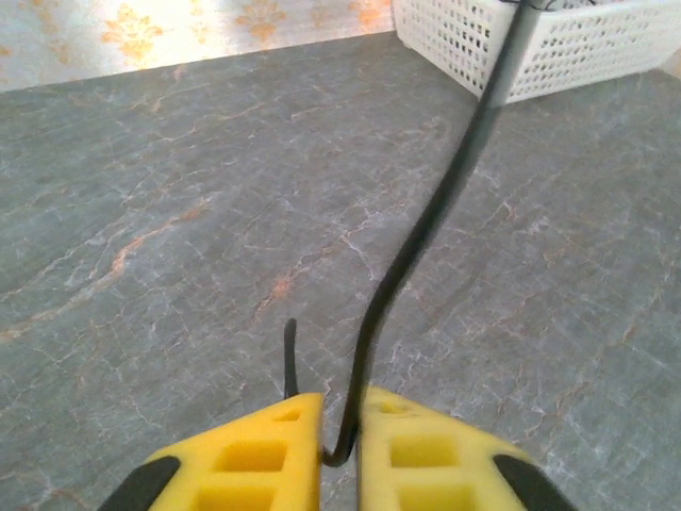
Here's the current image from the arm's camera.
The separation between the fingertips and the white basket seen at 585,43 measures 44.6 cm.
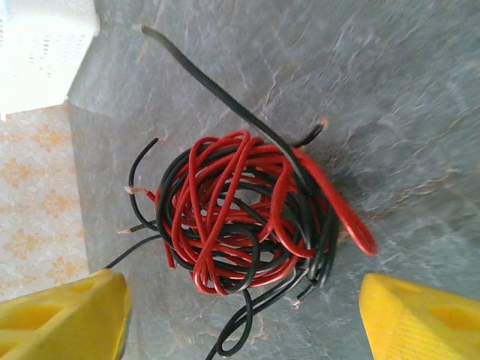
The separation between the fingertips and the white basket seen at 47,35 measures 41.7 cm.
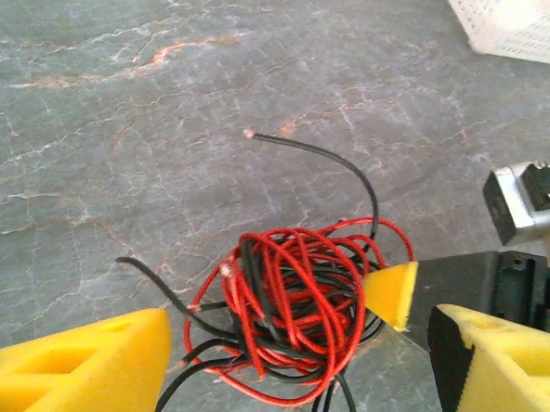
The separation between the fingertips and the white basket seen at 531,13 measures 43.7 cm.
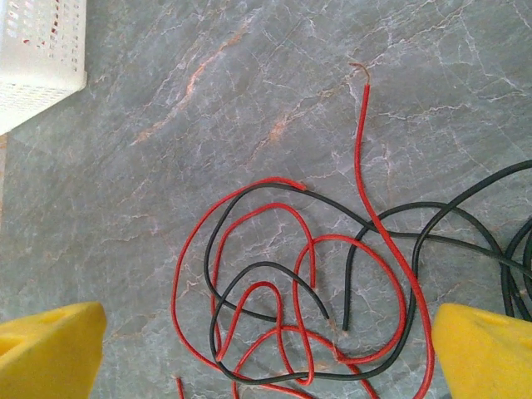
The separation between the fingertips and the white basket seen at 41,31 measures 42.3 cm.
